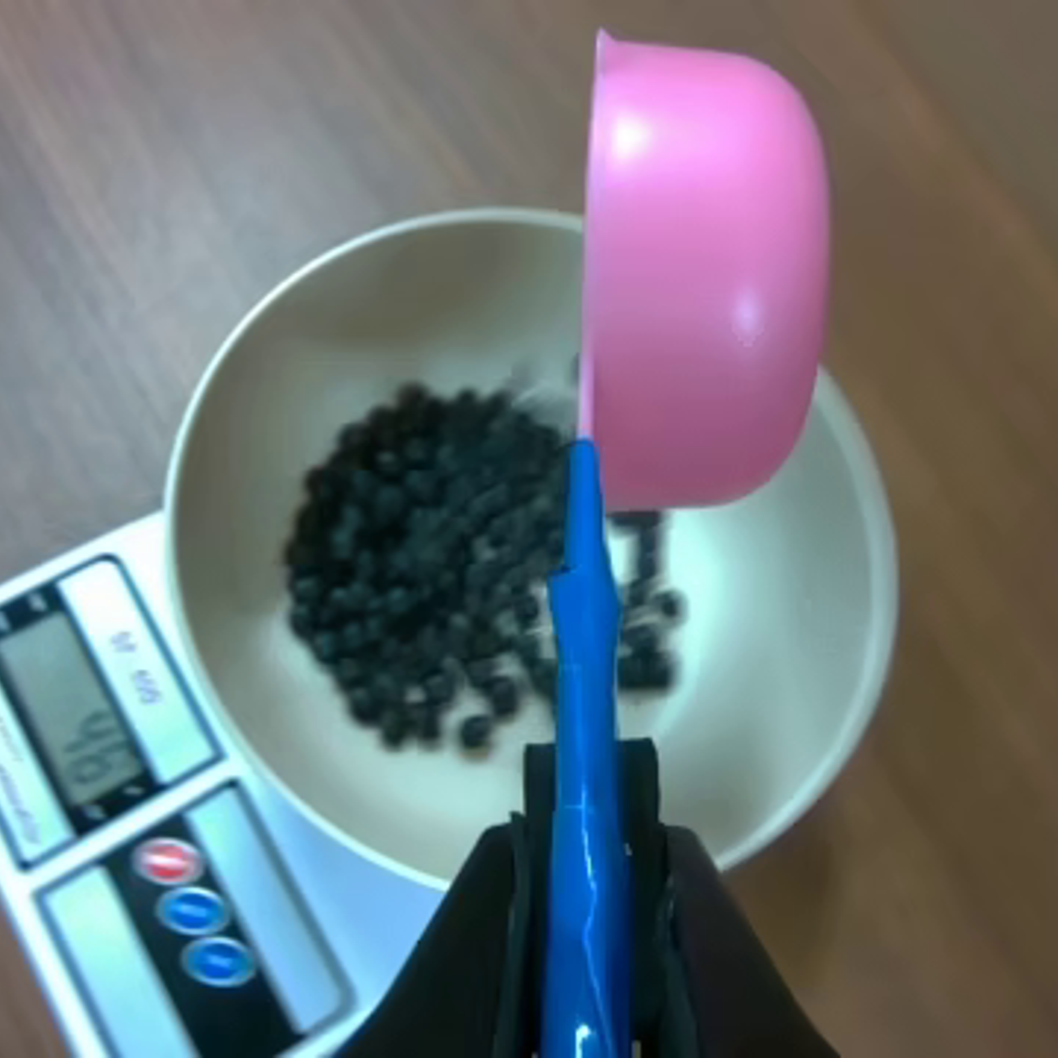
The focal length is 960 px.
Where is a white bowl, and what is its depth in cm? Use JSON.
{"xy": [439, 304], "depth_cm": 25.7}
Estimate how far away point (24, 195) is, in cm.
32.5
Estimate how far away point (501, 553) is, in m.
0.26
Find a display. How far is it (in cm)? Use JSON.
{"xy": [72, 715], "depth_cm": 25.4}
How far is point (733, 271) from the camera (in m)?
0.14
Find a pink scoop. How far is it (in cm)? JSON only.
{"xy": [706, 171], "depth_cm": 13.5}
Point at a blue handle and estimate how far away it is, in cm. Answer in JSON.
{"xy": [589, 877], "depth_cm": 7.6}
